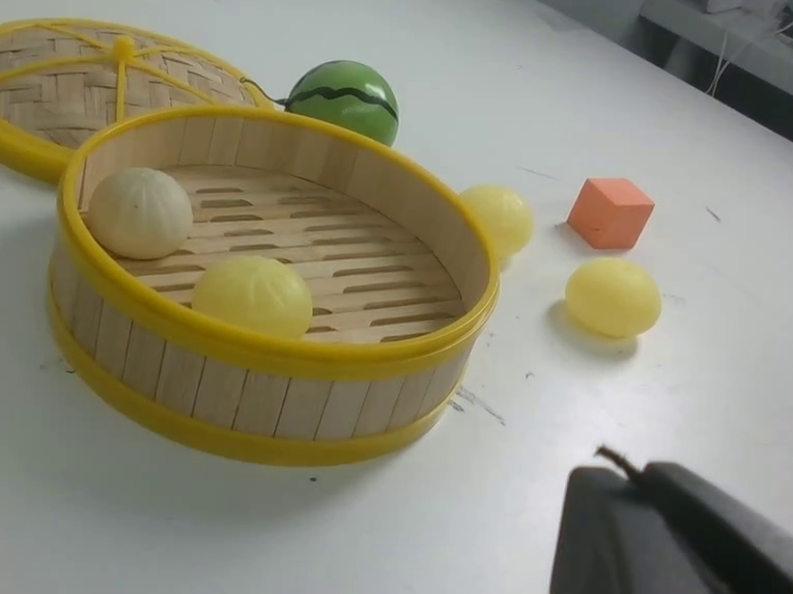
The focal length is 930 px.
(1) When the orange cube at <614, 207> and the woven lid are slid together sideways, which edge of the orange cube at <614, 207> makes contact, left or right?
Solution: left
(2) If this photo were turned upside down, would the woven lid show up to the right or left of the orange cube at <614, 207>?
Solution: right
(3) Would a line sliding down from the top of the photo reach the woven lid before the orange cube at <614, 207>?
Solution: yes
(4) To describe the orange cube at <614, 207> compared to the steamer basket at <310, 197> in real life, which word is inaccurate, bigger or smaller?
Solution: bigger
